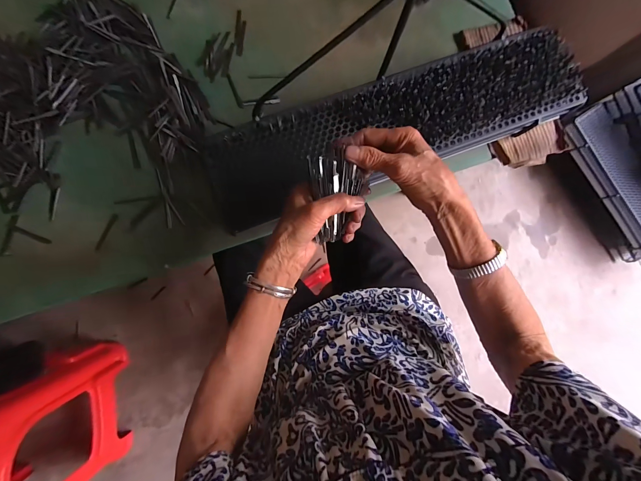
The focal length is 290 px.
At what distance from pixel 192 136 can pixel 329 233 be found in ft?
1.03

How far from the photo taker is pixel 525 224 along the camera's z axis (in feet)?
3.82

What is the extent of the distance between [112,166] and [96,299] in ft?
2.47

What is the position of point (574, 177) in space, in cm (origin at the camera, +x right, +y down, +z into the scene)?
(99.3, -24.5, 111.5)

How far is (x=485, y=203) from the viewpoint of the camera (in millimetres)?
1158

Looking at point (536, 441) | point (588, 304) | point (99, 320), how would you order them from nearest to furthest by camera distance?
1. point (536, 441)
2. point (99, 320)
3. point (588, 304)

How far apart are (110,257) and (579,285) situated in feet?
5.08

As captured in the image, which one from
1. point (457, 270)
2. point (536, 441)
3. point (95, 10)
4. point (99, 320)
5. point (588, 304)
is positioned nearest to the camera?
point (536, 441)

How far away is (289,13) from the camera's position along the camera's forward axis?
0.52 metres

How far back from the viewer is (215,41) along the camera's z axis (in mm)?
502

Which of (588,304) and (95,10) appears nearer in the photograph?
(95,10)

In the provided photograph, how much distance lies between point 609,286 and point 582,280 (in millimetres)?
123

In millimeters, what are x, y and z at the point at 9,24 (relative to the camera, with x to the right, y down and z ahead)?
(-512, -357, 471)

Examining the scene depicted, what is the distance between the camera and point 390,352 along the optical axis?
0.40 m

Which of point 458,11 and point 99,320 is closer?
point 458,11

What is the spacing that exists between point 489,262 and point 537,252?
104.6 cm

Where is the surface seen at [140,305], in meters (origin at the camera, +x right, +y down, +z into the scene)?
(-0.631, 0.226, 1.001)

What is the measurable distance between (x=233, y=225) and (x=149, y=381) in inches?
36.08

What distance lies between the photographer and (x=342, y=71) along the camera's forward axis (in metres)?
0.52

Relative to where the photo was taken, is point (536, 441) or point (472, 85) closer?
point (536, 441)

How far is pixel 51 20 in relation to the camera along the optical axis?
0.47 m

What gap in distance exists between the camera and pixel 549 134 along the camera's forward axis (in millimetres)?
522

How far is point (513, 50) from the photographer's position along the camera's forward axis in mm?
446
